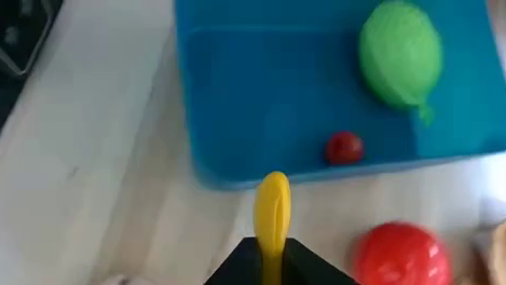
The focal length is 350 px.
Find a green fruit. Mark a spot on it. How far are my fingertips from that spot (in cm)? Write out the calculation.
Where the fingertips would meet: at (277, 253), depth ≈ 10.9 cm
Green fruit: at (400, 46), depth ≈ 21.4 cm
Forward = object depth - fingertip depth = 21.4 - 10.9 = 10.5 cm
Right of the fingertips ≈ 8.6 cm
Down from the fingertips ≈ -10.8 cm
Straight-line distance = √(forward² + right² + down²) = √(10.5² + 8.6² + (-10.8)²) = 17.3 cm
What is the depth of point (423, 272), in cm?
19.5
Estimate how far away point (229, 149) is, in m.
0.221
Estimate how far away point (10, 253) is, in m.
0.184
